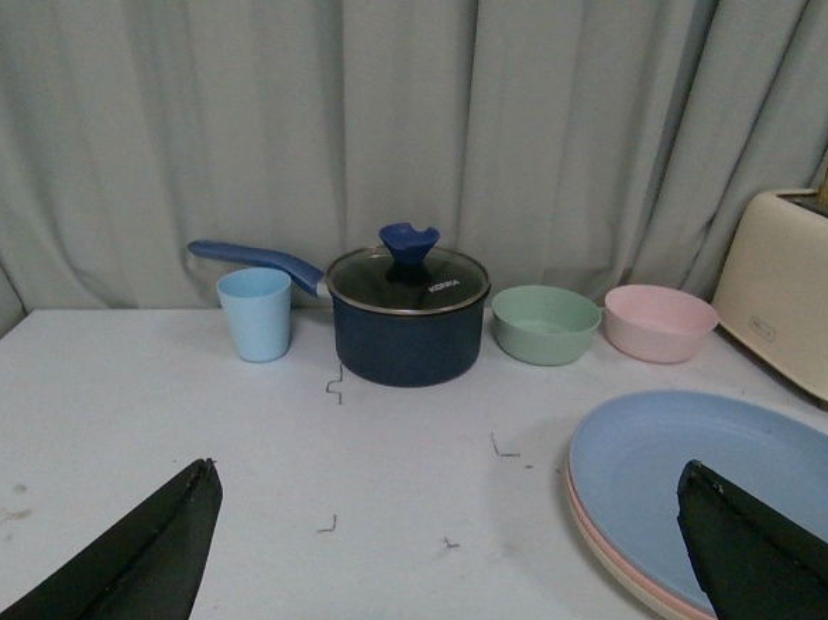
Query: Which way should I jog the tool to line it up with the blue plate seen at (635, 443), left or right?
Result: right
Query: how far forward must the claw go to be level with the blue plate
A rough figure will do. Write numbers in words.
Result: thirty centimetres
